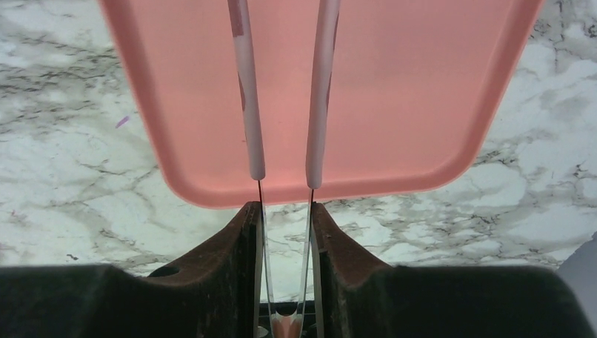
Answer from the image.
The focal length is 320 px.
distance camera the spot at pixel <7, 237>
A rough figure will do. It's roughly 25 centimetres from the lens.
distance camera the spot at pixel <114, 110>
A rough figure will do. It's roughly 19 centimetres from the lens.
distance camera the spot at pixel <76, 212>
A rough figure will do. It's roughly 24 centimetres from the lens.
